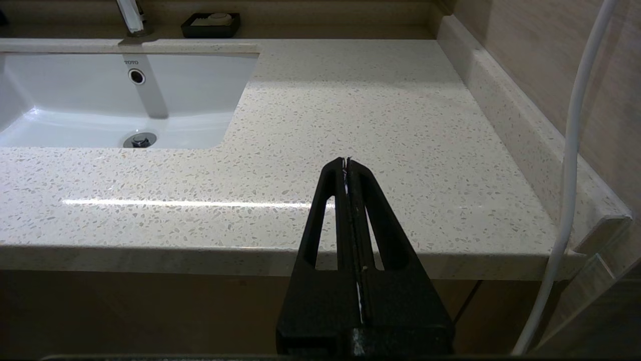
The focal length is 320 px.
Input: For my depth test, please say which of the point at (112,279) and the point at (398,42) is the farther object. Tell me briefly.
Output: That would be the point at (398,42).
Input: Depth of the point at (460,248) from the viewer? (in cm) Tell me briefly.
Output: Roughly 24.2 cm.
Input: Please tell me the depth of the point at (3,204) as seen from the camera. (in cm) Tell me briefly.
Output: Roughly 28.1 cm.
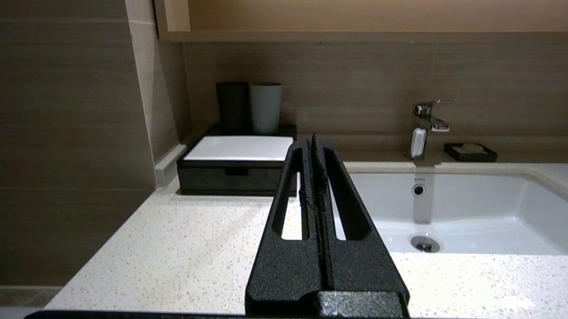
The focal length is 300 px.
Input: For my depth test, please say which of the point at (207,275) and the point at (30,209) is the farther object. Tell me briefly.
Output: That would be the point at (30,209).
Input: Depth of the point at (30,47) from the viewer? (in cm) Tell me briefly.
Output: Roughly 49.9 cm.
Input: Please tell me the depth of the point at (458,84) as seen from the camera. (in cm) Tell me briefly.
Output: Roughly 72.0 cm.
